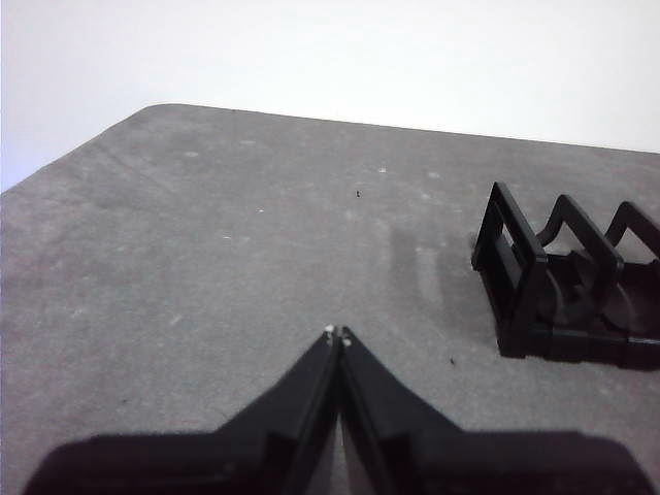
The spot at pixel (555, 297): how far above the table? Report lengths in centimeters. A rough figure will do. 3 centimetres
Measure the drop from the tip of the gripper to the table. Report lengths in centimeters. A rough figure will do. 13 centimetres
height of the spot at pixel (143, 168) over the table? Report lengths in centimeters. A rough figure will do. 0 centimetres
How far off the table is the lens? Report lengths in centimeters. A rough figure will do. 22 centimetres
